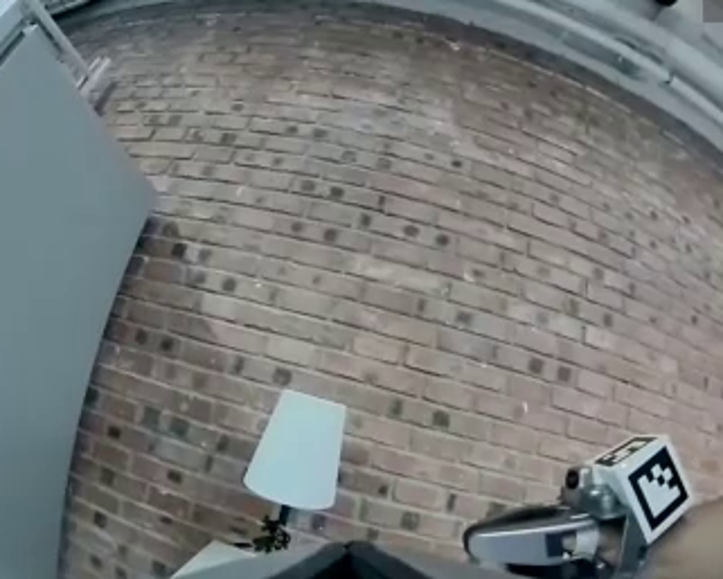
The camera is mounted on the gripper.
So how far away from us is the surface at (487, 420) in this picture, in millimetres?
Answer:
704 millimetres
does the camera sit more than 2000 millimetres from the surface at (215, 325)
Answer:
no
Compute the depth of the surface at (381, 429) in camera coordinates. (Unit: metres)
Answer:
0.690 metres
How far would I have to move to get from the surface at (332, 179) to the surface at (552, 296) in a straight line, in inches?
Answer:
24.9 inches
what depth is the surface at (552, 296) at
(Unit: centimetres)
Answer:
81.5 centimetres
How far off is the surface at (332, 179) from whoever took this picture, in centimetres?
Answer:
89.9 centimetres
